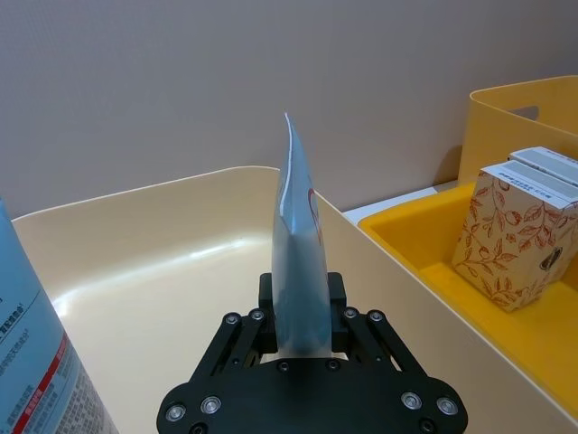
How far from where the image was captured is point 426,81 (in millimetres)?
368

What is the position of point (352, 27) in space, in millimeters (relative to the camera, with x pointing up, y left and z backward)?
(165, -56, -305)

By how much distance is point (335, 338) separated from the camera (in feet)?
0.51

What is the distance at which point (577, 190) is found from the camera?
0.23m

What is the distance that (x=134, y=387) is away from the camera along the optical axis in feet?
0.77

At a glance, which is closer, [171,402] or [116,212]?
[171,402]

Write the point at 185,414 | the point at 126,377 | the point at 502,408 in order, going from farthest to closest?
the point at 126,377
the point at 502,408
the point at 185,414

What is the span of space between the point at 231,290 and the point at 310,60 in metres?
0.21

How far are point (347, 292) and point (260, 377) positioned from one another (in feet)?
0.48

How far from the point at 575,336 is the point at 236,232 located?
285 mm

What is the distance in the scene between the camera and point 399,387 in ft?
0.41

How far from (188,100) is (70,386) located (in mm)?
221

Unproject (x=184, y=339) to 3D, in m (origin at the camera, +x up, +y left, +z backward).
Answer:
(-0.091, 0.078, -0.267)

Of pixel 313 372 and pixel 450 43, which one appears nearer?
pixel 313 372

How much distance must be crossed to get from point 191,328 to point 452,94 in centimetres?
36.0

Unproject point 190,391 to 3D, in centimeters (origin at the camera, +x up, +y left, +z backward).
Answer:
(-6.0, 3.4, -12.3)

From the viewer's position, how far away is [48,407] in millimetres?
107

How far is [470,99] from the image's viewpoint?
1.173 ft

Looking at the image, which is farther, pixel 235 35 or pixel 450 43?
pixel 450 43

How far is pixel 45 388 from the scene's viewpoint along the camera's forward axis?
0.352 feet

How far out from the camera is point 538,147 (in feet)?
0.93

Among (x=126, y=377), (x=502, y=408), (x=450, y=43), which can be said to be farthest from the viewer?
(x=450, y=43)

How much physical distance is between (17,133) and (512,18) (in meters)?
0.47
